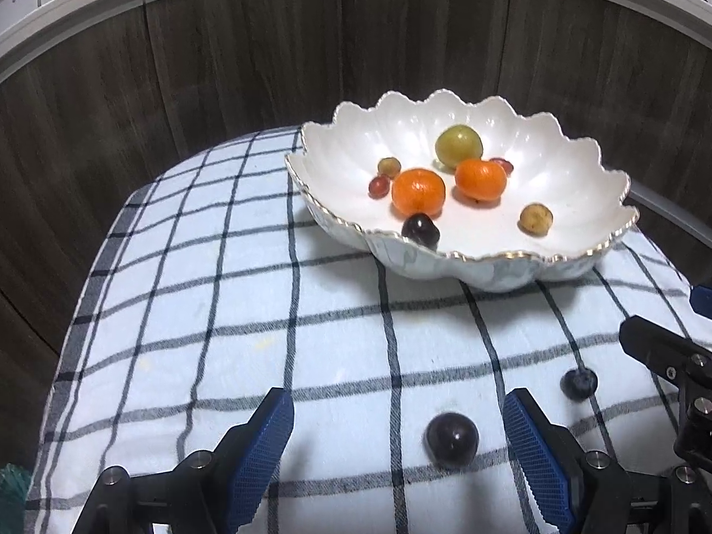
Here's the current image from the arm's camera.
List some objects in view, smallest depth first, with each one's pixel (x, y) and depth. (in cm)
- dark purple grape: [452, 438], 14.4 cm
- dark purple grape: [578, 384], 17.2 cm
- dark purple grape: [419, 227], 23.1 cm
- white scalloped bowl: [484, 248], 25.1 cm
- green plum: [458, 143], 29.5 cm

